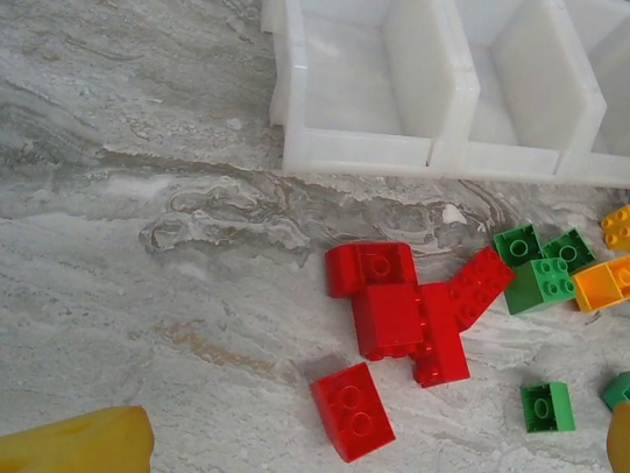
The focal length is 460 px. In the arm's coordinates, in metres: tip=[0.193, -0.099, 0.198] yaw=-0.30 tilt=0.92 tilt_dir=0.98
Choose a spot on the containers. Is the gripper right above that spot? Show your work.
Containers: pixel (459, 159)
Going straight down, the gripper lands at: (256, 451)
Offset right in the picture ≈ 0.121 m
Offset up in the picture ≈ 0.201 m
Picture right, in the arm's axes = (cos(yaw), sin(yaw)) = (cos(-0.30), sin(-0.30)) = (0.955, -0.296)
Picture up, in the arm's axes = (-sin(yaw), cos(yaw)) = (0.296, 0.955)
Move = offset right × picture right + offset up × picture up = 0.121 × (0.955, -0.296) + 0.201 × (0.296, 0.955) = (0.175, 0.156) m
Goal = tip + move = (0.193, -0.099) + (0.175, 0.156) = (0.368, 0.057) m
Length of the move = √(0.175² + 0.156²) = 0.234 m
Lined up (within 0.02 m)? 0.234 ≥ 0.02, so no
